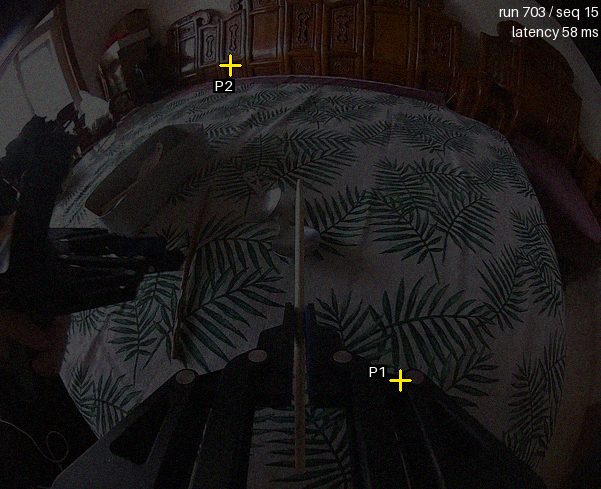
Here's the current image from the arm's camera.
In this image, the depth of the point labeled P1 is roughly 67 millimeters.
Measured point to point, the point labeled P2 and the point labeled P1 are 1686 millimeters apart.
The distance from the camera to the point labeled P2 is 1079 millimeters.
